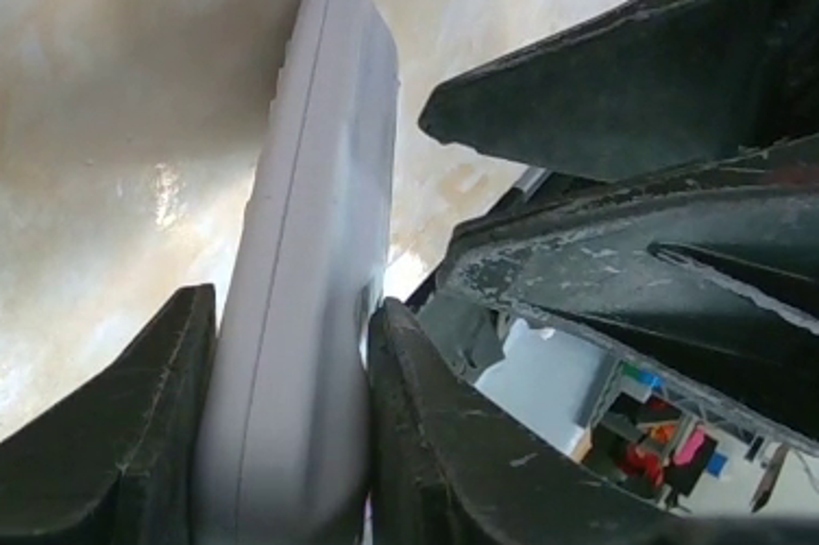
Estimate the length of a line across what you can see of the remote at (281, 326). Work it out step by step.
True span ≈ 2.0 cm
Opposite edges: (222, 321), (365, 334)
Span in pixels = √((365 − 222)² + (334 − 321)²) = 144 px
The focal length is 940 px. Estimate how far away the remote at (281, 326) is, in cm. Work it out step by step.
Depth = focal length × true span / span in pixels = 940 × 2.0 / 144 = 13.1 cm
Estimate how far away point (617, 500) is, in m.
0.072
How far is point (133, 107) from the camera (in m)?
0.175
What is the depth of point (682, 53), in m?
0.185
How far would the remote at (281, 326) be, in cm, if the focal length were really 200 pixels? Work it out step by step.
Depth = focal length × true span / span in pixels = 200 × 2.0 / 144 = 2.8 cm
